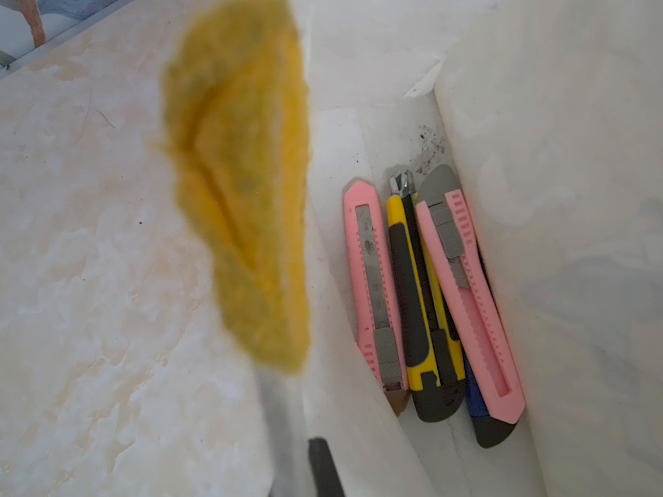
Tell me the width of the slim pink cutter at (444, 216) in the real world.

0.029 meters

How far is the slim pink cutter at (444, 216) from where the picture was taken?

0.249 meters

